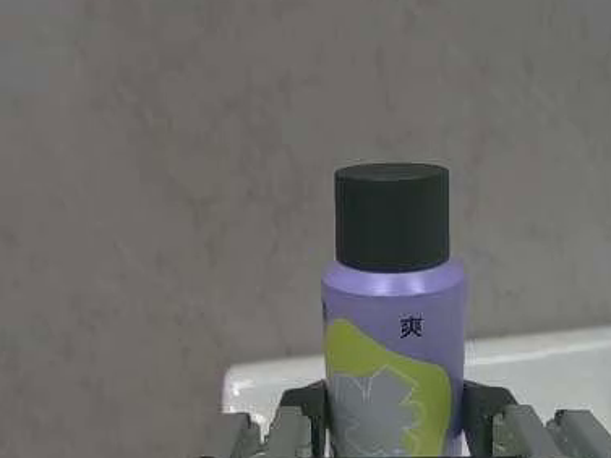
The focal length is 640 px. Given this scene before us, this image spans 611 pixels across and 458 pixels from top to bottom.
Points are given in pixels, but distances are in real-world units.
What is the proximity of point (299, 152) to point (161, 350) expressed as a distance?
140 millimetres

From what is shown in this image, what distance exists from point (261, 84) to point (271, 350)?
0.151 meters

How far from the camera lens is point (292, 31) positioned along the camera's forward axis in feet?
1.117

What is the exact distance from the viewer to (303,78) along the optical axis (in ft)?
1.132

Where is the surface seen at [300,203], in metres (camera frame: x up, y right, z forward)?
(0.014, -0.002, 0.358)

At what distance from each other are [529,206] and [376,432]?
0.724 feet

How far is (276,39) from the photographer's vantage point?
0.342 metres

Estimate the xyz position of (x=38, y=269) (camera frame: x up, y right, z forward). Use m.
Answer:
(-0.023, -0.149, 0.370)

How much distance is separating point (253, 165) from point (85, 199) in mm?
94

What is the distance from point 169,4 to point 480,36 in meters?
0.163

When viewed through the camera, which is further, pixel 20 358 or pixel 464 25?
pixel 20 358

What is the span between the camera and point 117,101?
35.0 centimetres

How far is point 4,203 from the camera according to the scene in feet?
1.189

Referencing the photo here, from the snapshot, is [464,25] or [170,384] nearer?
[464,25]

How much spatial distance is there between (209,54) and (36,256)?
148mm

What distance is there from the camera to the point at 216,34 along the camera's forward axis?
0.342 metres

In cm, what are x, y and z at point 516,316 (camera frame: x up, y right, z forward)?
(-5.2, 12.5, 36.8)

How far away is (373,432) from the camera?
0.176 meters

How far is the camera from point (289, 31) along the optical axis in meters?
0.340

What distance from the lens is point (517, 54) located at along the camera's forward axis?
13.35 inches
